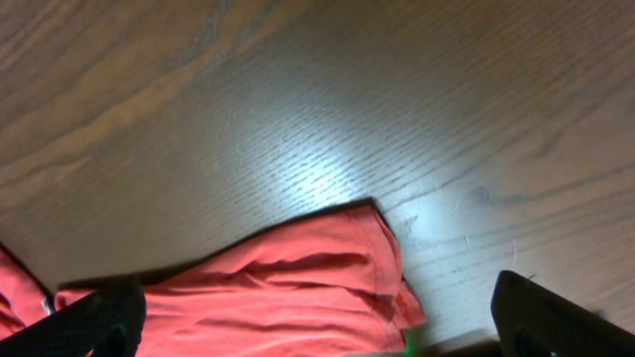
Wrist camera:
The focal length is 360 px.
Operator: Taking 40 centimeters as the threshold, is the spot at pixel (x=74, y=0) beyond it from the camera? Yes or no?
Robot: No
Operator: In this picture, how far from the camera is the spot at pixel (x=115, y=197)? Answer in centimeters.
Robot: 28.7
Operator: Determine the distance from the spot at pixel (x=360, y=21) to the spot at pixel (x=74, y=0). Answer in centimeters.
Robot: 17.8
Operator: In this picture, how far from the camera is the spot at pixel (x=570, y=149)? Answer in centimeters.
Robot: 26.1
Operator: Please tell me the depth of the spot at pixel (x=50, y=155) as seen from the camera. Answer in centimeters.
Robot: 26.8
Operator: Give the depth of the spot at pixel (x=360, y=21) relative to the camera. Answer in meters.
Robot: 0.219
